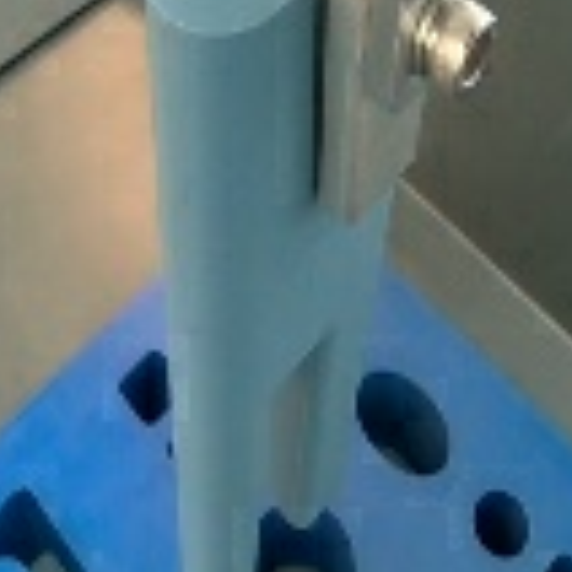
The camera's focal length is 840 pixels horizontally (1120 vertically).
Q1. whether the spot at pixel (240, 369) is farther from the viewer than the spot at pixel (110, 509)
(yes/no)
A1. No

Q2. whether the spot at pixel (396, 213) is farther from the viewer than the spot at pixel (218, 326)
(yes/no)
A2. Yes

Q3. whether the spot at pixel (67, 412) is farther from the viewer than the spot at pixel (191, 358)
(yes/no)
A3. Yes

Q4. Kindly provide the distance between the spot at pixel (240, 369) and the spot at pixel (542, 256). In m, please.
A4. 0.319

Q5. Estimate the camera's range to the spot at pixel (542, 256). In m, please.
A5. 0.447

